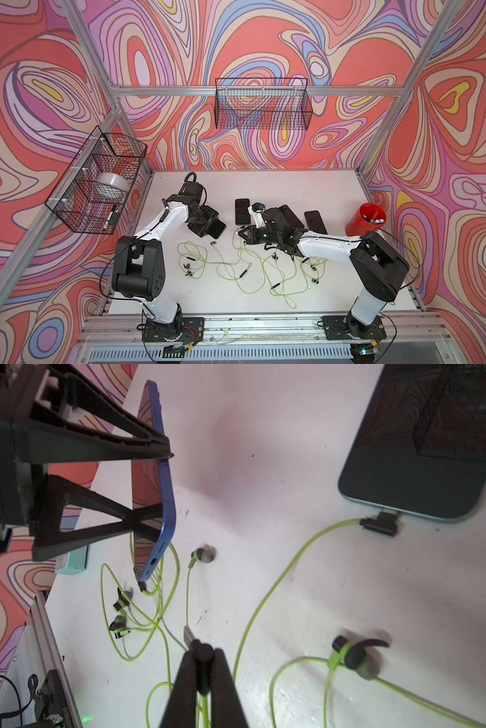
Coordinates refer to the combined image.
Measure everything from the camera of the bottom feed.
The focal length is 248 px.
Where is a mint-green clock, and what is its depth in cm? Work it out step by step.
Location: (72, 564)
Edge pixels: (55, 569), (88, 557)
Size in the image = √((88 - 55)² + (569 - 557)²) = 35 px
Physical size ≈ 5.8 cm
Distance from the camera = focal length × physical size / size in the image = 248 × 5.8 / 35 = 41.1 cm
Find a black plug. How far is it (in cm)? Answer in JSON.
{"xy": [380, 525], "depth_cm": 15.8}
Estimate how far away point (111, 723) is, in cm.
28.6
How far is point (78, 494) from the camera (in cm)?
20.7
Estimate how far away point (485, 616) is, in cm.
12.4
